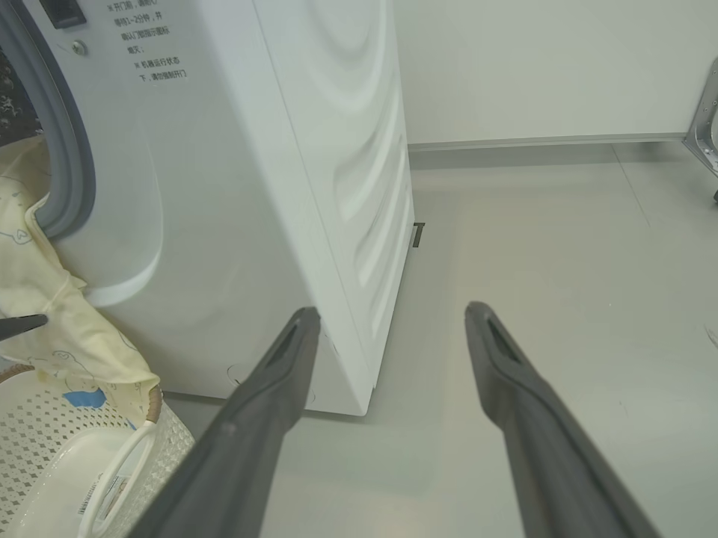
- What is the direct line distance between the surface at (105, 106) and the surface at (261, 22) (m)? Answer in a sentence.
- The surface at (105, 106) and the surface at (261, 22) are 0.117 m apart.
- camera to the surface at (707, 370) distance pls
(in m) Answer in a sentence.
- Seen from the camera, the surface at (707, 370) lies at a depth of 0.426 m.
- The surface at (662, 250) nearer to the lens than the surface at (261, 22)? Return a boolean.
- False
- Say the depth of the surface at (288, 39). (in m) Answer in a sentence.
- Relative to the camera, the surface at (288, 39) sits at a depth of 0.251 m.
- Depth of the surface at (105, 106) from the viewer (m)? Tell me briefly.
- The camera depth at the surface at (105, 106) is 0.249 m.
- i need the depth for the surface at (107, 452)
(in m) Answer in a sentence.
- Looking through the camera, the surface at (107, 452) is about 0.530 m away.
